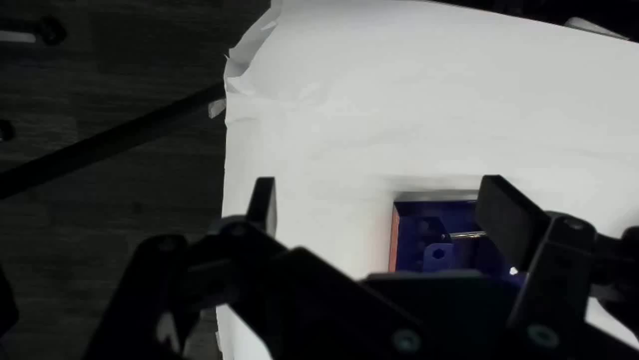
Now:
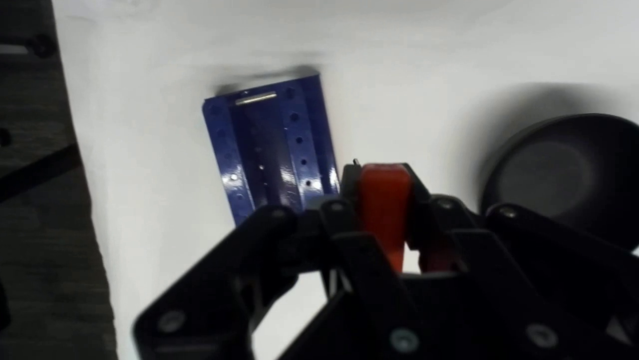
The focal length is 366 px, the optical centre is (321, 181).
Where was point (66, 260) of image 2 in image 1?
[77, 257]
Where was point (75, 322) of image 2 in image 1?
[89, 317]
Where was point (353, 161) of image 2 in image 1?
hidden
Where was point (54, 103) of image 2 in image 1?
[64, 95]
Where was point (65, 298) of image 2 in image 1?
[77, 294]
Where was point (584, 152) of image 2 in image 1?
out of view
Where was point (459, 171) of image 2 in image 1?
hidden
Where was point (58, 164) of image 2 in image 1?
[71, 162]
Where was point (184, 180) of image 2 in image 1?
hidden
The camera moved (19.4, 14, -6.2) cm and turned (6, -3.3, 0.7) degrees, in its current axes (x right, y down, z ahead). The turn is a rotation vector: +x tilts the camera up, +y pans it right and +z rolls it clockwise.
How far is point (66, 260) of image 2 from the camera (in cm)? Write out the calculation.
Match in image 1: (77, 257)
Lens distortion: small
Without the rotation = (77, 257) rotated by (-6, 3.3, -0.7) degrees = (101, 297)
Shift in y = 297 - 260 = 37 px
Pixels from centre = 297 - 181 = 116 px
Depth = (focal length · move down - pixels from centre · move ahead) / shift = (366 · 14 - 116 · (-6.2)) / 37 = (5124 - (-719.2)) / 37 = 5843.2 / 37 = 157.9 cm
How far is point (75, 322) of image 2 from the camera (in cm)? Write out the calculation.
Match in image 1: (89, 317)
Lens distortion: small
Without the rotation = (89, 317) rotated by (-6, 3.3, -0.7) degrees = (110, 360)
Shift in y = 360 - 322 = 38 px
Pixels from centre = 360 - 181 = 179 px
Depth = (focal length · move down - pixels from centre · move ahead) / shift = (366 · 14 - 179 · (-6.2)) / 38 = (5124 - (-1109.8)) / 38 = 6233.8 / 38 = 164.0 cm
